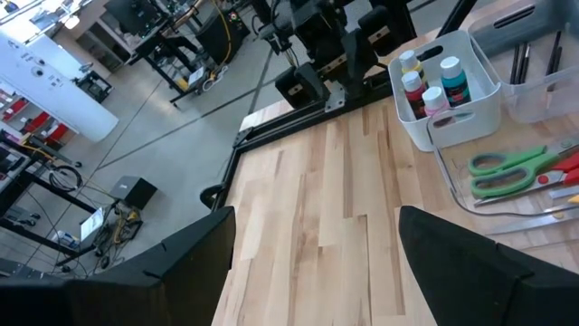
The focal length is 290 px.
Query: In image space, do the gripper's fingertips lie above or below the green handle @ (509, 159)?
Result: below
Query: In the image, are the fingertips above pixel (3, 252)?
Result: yes
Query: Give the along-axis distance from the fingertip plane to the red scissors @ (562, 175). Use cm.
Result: 23.2
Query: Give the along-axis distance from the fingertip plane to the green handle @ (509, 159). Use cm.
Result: 27.5
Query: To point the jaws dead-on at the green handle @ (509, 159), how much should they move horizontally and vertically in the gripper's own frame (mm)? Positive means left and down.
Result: -282, 71
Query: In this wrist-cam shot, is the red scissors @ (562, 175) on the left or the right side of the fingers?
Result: right
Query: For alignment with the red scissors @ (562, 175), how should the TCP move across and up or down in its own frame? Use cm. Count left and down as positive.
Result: -31.8, 7.6
